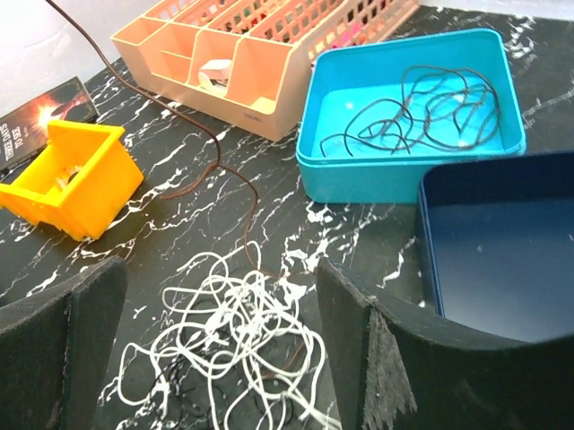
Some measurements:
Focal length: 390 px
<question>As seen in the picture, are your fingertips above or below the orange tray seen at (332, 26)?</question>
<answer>below</answer>
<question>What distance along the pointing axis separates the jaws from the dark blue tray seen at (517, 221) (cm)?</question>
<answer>11.6</answer>
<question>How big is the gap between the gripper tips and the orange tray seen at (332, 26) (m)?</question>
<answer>0.401</answer>
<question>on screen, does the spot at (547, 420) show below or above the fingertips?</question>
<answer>below</answer>
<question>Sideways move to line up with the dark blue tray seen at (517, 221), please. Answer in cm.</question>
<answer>23.7 right</answer>
